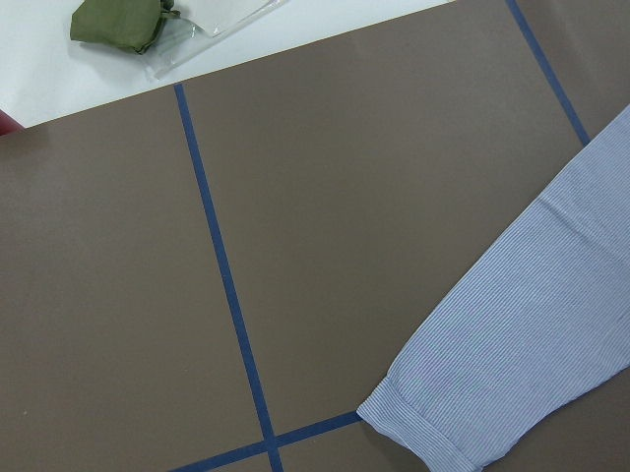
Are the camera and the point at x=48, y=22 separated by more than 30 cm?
yes
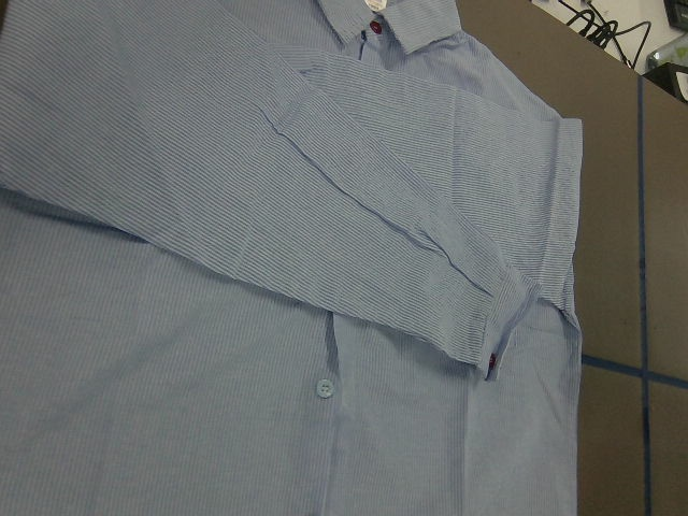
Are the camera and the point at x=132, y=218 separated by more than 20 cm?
yes
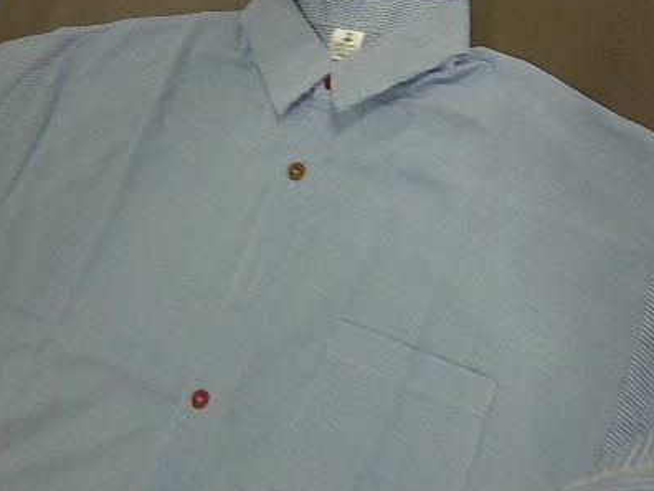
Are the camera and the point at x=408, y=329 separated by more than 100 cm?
no
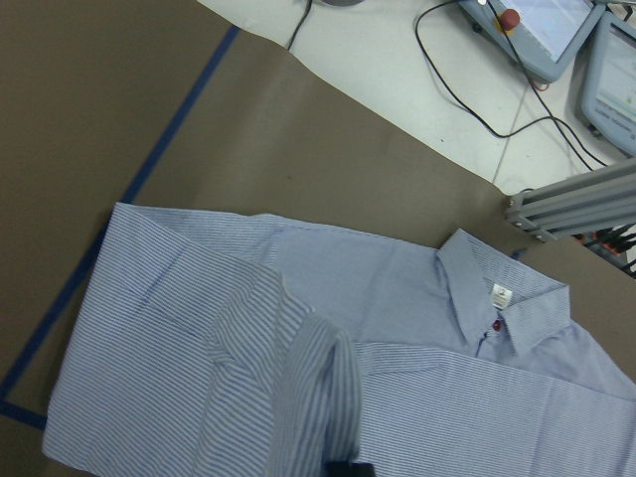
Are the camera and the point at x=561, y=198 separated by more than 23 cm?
yes
